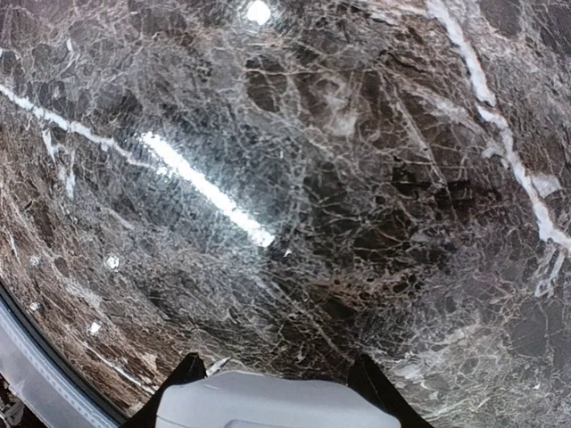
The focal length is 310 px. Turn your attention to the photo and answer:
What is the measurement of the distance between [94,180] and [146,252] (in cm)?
4.5

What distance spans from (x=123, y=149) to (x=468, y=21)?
0.141 metres

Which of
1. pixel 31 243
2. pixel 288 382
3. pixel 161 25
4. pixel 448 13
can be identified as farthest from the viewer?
pixel 31 243

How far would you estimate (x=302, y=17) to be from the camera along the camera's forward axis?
0.277ft

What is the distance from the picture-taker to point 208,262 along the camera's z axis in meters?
0.126

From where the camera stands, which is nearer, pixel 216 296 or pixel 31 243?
pixel 216 296

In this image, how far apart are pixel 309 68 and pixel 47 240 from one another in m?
0.190

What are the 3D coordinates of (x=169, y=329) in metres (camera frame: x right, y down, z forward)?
(-0.058, 0.062, 0.150)

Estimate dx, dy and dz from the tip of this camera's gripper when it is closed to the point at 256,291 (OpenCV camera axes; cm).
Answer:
(-0.9, -2.0, 3.0)

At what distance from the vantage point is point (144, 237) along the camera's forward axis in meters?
0.133

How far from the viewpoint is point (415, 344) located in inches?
4.39

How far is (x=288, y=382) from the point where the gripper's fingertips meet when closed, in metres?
0.044

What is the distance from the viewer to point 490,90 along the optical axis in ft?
0.245

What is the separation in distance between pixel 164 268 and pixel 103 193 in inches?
1.89

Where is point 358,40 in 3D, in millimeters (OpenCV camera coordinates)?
(25, -54, 82)

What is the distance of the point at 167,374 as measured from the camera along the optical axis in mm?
169

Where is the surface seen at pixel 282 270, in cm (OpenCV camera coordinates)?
(0.2, 2.2, 11.7)

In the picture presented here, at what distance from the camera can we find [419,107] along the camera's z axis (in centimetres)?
8.4

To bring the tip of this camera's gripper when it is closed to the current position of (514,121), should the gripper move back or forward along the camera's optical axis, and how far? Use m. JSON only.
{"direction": "back", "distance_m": 0.019}

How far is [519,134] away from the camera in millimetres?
76

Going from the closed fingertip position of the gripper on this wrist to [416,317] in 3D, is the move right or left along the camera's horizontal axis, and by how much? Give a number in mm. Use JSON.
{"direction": "right", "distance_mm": 54}

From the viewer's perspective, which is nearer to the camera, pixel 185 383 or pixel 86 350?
pixel 185 383

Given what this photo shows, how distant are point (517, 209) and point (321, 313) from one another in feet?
0.279

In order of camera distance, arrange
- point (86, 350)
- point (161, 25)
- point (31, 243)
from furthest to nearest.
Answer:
point (86, 350) → point (31, 243) → point (161, 25)

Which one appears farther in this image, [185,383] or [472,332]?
[472,332]

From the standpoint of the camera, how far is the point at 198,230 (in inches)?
4.81

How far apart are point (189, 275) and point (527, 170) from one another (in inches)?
5.57
